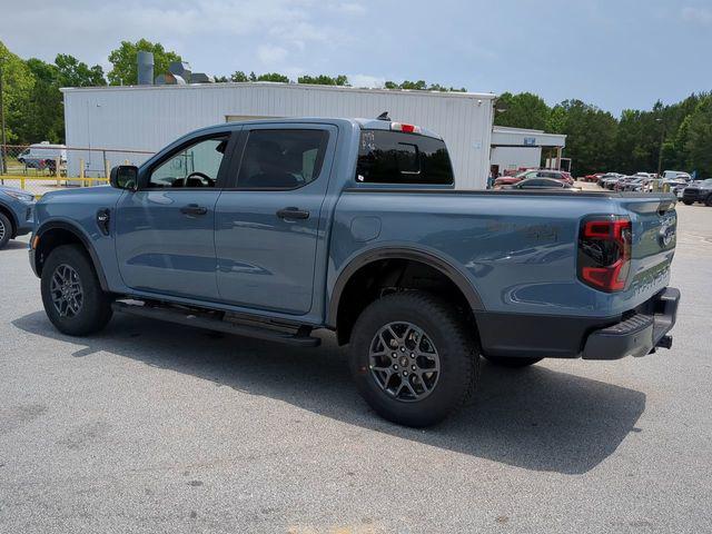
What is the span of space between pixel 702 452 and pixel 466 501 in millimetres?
1651

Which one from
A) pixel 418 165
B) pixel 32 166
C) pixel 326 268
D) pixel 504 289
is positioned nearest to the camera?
pixel 504 289

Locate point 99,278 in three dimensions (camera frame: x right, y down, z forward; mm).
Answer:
(-2297, 105, 5438)

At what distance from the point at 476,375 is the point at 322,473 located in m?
1.12

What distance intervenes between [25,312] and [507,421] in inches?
207

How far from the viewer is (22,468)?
3.22m

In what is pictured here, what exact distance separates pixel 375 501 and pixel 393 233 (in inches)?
62.3

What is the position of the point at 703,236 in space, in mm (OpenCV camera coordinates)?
(10845, -954, 18938)

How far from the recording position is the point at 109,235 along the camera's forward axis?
5.30 meters

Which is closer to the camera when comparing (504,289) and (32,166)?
(504,289)

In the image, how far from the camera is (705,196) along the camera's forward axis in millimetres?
37031

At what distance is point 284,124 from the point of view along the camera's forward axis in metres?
4.57

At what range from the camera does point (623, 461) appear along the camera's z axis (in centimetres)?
351

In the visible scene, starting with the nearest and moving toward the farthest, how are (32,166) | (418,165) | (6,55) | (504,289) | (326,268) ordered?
(504,289) < (326,268) < (418,165) < (32,166) < (6,55)

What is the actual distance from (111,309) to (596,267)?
14.2ft

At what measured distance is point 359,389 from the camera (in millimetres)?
4051

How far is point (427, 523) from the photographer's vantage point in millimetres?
2814

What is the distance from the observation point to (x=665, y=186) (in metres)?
5.53

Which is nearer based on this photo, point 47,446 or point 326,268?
point 47,446

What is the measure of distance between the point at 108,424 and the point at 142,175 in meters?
2.26

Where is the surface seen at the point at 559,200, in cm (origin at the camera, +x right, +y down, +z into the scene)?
(111, -36, 333)

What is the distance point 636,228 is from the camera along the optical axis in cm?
340

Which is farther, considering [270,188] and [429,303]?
[270,188]
